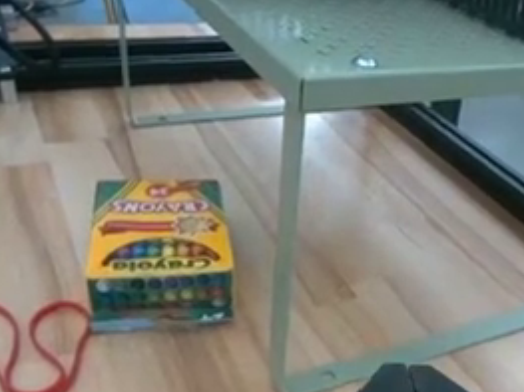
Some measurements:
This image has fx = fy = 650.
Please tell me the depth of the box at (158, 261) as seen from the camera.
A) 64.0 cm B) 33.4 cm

B

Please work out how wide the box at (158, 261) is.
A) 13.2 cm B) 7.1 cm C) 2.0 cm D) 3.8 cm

B

